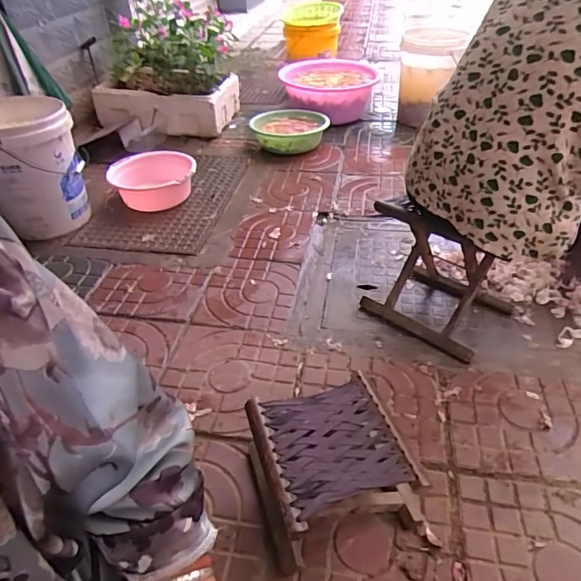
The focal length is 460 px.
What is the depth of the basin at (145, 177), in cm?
170.6
